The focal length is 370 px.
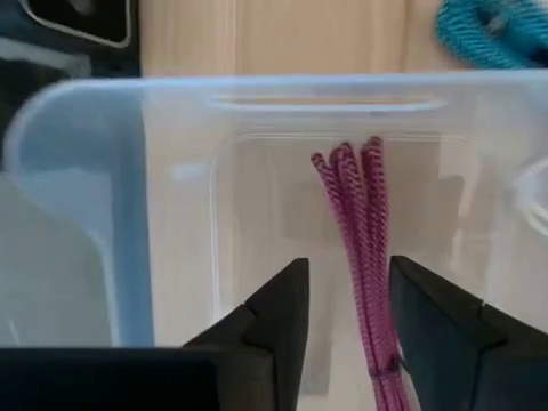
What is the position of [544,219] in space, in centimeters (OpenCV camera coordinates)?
(10.0, 0.5, 12.7)

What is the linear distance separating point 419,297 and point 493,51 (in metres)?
0.091

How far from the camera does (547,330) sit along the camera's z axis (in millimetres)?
135

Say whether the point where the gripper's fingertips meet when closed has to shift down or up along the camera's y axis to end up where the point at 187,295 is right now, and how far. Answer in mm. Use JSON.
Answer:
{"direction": "down", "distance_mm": 24}

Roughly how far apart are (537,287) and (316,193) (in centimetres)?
9.4

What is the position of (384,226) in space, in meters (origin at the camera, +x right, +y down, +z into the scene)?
(0.041, 0.008, 0.133)

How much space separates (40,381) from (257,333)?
0.032 meters

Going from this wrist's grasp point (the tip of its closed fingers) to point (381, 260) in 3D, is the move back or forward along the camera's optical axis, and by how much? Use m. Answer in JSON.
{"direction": "forward", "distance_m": 0.026}

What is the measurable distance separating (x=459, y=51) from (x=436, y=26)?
0.012m

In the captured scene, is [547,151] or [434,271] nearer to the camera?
[547,151]

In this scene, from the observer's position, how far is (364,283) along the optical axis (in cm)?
13.5

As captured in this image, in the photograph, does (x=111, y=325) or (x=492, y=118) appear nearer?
(x=492, y=118)

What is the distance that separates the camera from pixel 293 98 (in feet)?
0.489

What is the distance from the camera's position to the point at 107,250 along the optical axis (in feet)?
0.630

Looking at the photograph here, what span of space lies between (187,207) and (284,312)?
113 millimetres

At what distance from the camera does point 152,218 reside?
18.1 centimetres

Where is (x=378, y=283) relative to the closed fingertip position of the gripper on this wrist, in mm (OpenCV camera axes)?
(17, 10, 26)

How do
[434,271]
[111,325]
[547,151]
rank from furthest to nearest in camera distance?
1. [111,325]
2. [434,271]
3. [547,151]

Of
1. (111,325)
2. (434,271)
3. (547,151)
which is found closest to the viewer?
(547,151)

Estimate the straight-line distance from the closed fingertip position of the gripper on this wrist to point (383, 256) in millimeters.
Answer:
32

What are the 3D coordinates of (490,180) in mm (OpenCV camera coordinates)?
(81, -9, 131)

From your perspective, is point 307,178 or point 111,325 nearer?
point 307,178

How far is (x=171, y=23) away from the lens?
0.524 feet

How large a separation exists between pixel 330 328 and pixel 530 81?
0.405 feet

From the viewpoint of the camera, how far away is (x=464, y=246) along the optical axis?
0.455ft

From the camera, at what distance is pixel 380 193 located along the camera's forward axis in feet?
0.438

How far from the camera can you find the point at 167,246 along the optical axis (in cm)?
18.1
